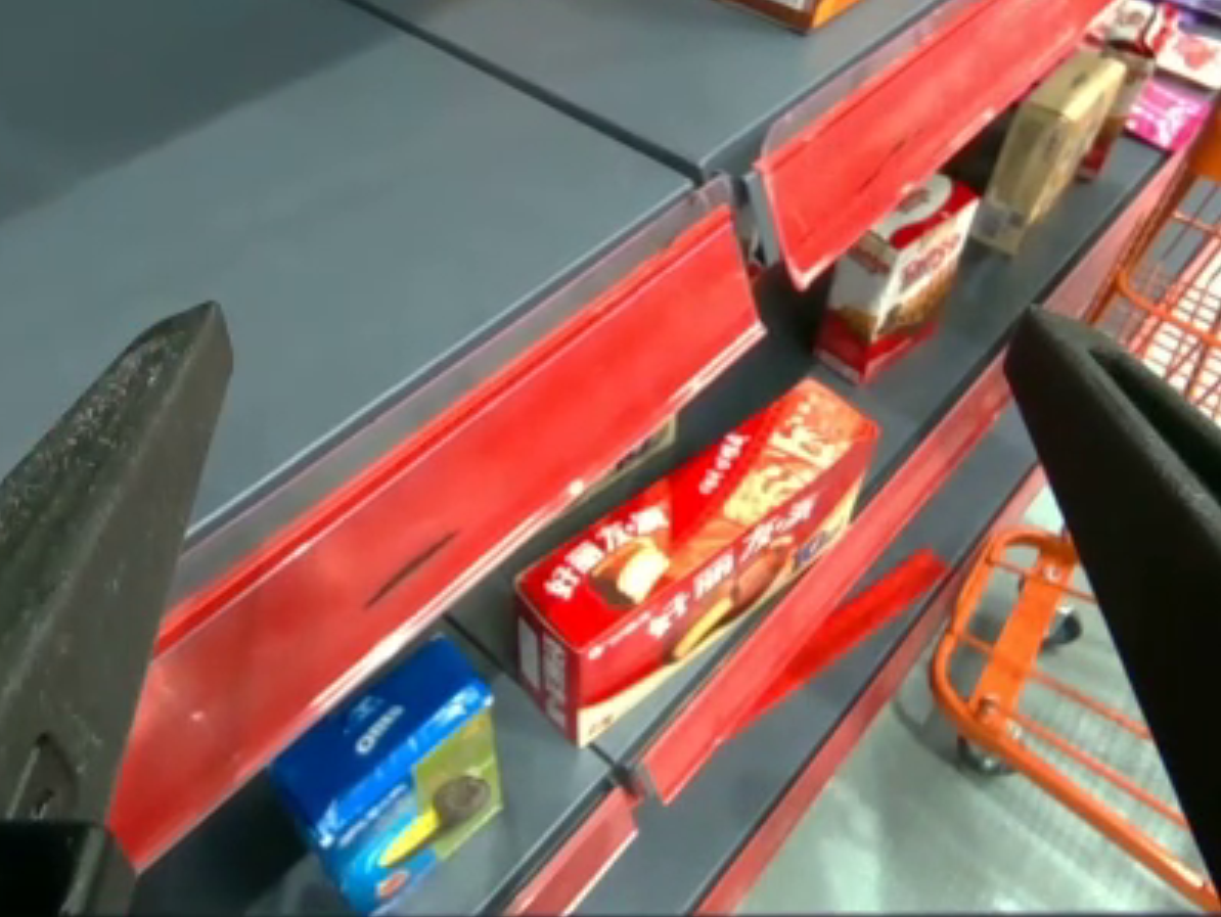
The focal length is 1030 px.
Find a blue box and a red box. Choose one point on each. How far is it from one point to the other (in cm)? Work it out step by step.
Blue box: pixel (388, 777), depth ≈ 45.7 cm
Red box: pixel (639, 596), depth ≈ 54.7 cm
Difference across the image ≈ 13.7 cm
Depth difference = 54.7 − 45.7 = 9.0 cm
Total distance = √(difference across the image² + depth difference²) = √(13.7² + 9.0²) = 16.4 cm
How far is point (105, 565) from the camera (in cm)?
9.1
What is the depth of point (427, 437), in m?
0.218
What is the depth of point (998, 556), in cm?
106.6
